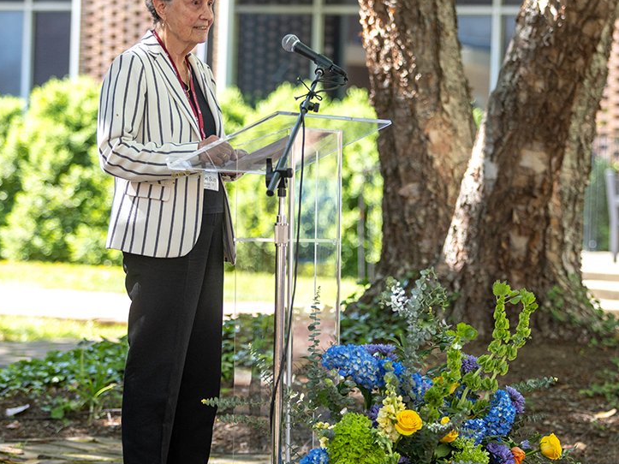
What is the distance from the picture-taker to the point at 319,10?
31690 millimetres

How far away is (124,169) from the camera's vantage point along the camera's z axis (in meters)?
7.17

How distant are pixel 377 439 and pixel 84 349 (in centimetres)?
743

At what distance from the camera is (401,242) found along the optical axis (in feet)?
44.1

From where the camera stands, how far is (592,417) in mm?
10821

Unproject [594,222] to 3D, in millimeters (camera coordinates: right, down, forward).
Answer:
(3607, -124, 28266)

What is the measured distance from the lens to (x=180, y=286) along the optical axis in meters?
7.45

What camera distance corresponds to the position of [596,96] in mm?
12955

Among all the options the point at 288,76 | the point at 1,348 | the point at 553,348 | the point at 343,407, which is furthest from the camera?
the point at 288,76

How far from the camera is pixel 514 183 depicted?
1179cm

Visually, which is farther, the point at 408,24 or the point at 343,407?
the point at 408,24

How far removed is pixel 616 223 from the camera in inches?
1020

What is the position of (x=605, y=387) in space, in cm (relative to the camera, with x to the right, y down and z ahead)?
(150, 79, 1129)

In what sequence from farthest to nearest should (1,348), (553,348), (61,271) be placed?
(61,271)
(1,348)
(553,348)

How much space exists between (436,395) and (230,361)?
5941 millimetres

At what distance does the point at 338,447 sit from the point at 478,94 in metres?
25.1

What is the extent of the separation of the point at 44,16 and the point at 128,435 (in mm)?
26407

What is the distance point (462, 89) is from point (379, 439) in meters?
7.34

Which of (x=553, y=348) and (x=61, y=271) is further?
(x=61, y=271)

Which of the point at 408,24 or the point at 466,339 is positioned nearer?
the point at 466,339

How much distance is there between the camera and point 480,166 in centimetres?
1198

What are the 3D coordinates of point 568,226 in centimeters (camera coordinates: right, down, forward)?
(146, -3, 1256)

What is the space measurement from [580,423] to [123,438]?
3791mm
